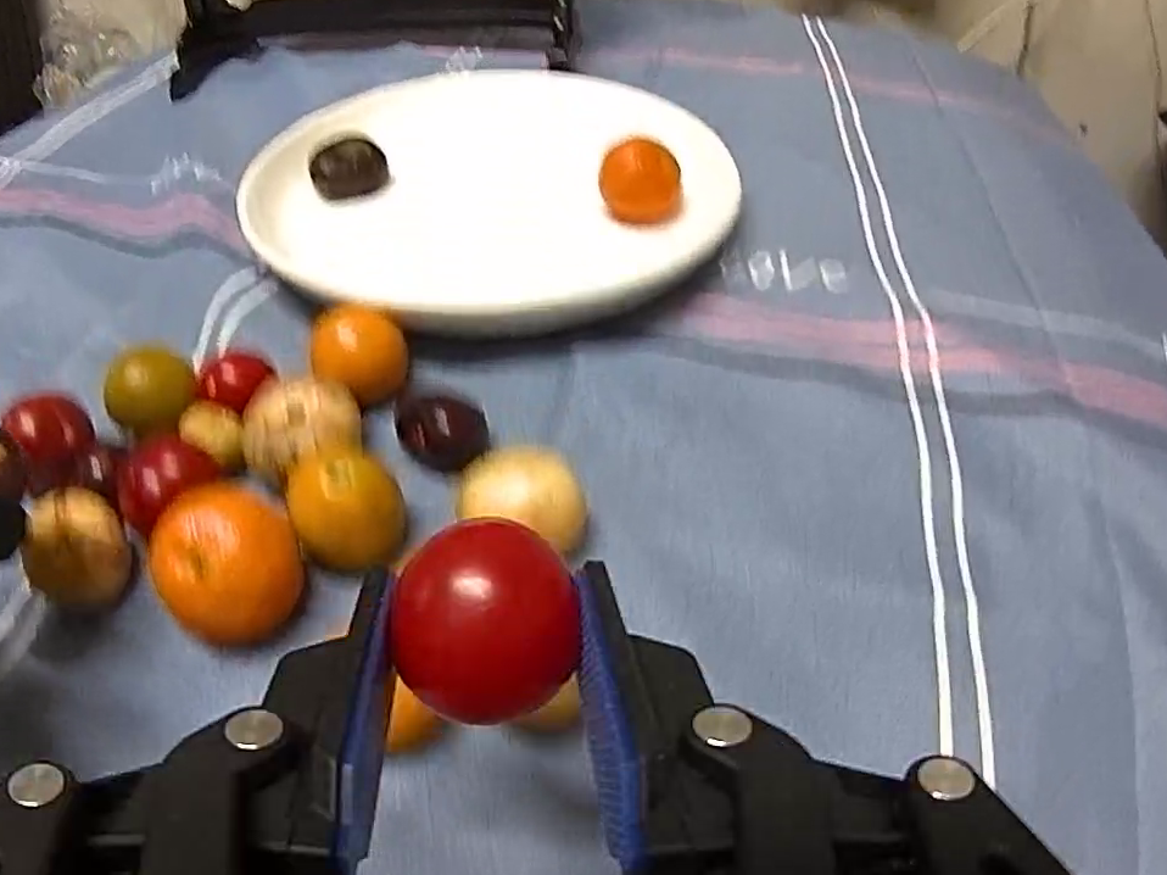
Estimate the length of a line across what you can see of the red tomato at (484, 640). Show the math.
Real size ≈ 3.2 cm
Opposite edges: (480, 518), (487, 725)
Size in the image = √((487 − 480)² + (725 − 518)²) = 207 px
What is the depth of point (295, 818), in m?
0.064
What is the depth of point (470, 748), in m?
0.190
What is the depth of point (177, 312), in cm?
34.3
